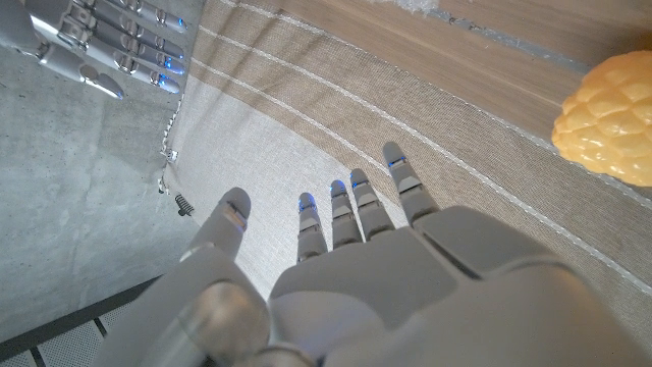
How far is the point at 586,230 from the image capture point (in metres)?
0.432

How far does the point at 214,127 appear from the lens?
883mm

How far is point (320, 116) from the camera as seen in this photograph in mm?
672

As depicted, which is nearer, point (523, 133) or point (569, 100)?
point (569, 100)

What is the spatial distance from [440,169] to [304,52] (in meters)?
0.491

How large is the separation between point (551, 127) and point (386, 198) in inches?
12.94

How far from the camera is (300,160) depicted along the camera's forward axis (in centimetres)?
71.9

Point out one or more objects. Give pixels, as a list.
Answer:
- knobbly yellow globe (608, 118)

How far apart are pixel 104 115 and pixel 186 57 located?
0.345m

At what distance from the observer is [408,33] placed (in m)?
0.366

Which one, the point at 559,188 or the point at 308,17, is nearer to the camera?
the point at 559,188

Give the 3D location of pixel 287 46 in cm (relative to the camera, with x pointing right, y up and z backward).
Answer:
(-10.2, 40.6, -69.9)

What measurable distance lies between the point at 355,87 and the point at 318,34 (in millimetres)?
186

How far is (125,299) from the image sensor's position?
4.275ft

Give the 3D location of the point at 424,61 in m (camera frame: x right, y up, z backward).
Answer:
(0.197, 0.224, -0.432)

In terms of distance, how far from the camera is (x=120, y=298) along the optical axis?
1294 millimetres

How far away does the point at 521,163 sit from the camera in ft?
1.536

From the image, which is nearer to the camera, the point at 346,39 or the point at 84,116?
the point at 346,39
